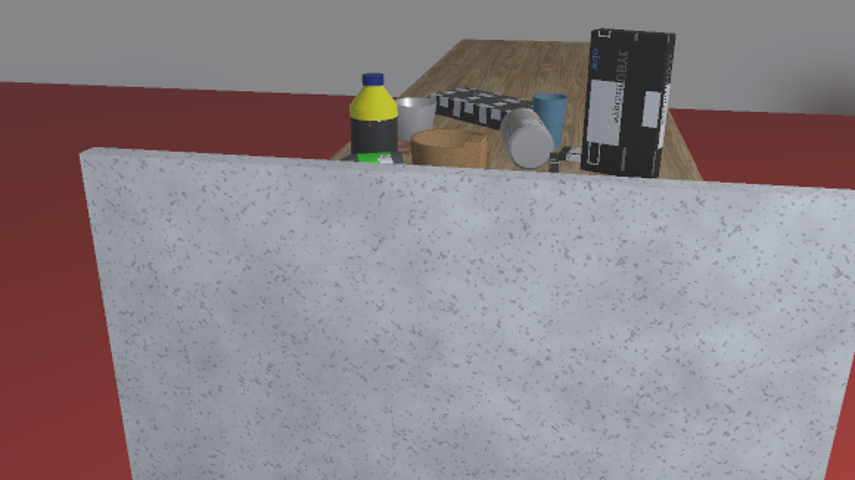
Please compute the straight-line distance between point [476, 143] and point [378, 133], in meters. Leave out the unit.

0.135

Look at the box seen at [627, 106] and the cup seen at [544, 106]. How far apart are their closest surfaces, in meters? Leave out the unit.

0.095

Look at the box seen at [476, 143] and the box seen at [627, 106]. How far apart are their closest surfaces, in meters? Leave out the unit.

0.140

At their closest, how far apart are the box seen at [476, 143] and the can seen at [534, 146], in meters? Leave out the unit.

0.038

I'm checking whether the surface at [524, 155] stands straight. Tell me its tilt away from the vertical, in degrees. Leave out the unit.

0

